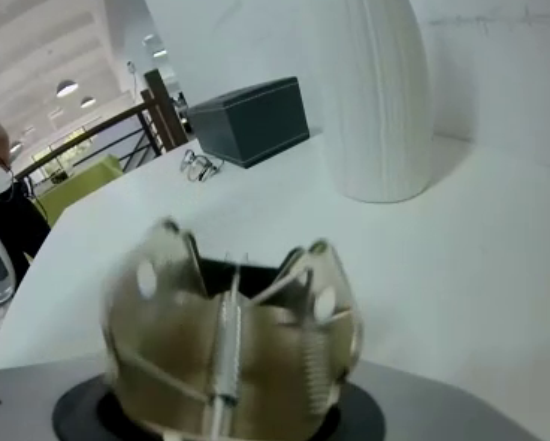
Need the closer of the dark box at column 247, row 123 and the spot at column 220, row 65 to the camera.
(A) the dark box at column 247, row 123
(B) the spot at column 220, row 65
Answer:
A
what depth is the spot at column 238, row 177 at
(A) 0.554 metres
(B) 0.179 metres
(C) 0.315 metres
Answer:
C
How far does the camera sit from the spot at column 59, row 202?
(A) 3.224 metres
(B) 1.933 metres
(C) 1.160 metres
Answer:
C
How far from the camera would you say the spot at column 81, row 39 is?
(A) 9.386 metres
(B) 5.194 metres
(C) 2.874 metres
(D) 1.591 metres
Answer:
C
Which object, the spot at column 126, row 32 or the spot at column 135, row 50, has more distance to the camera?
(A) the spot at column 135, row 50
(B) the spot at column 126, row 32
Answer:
A
